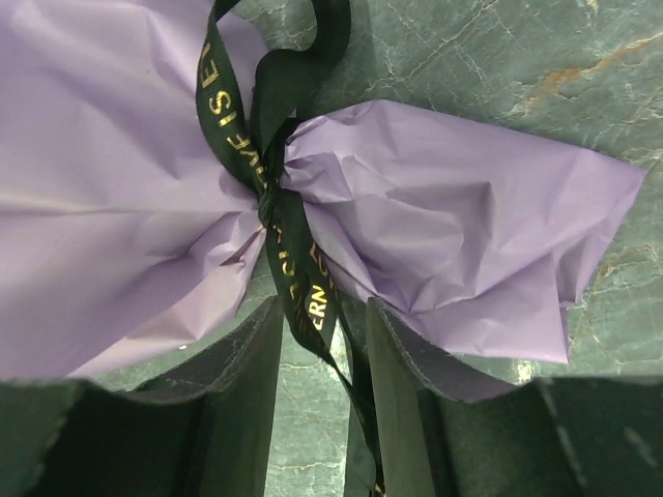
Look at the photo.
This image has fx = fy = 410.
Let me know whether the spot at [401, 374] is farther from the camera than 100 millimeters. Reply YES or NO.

NO.

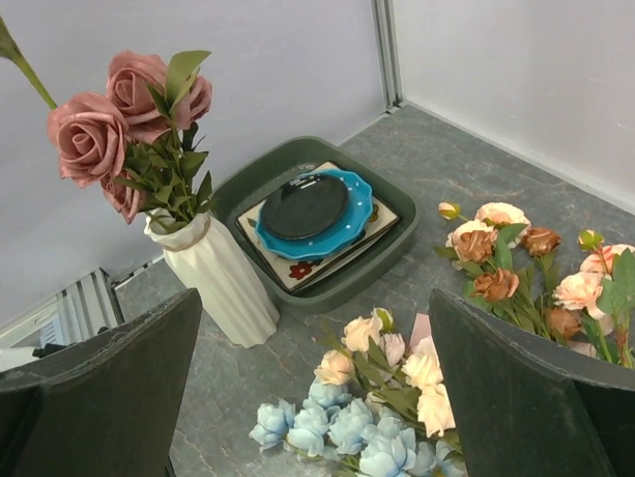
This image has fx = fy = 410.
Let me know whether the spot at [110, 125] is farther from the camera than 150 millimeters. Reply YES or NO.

YES.

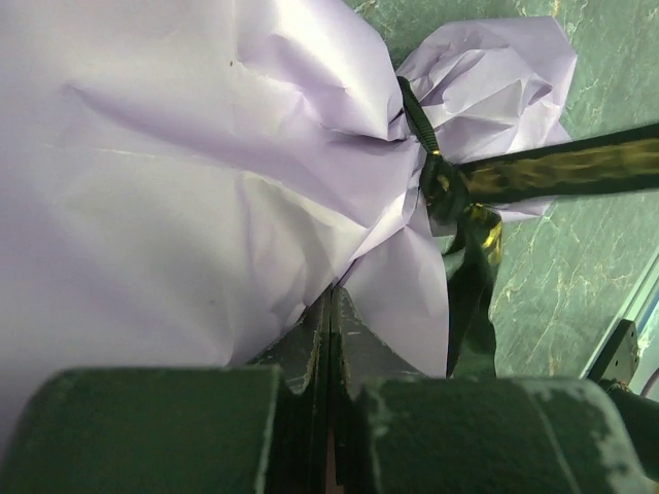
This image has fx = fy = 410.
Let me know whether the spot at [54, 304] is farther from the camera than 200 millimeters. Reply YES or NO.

NO.

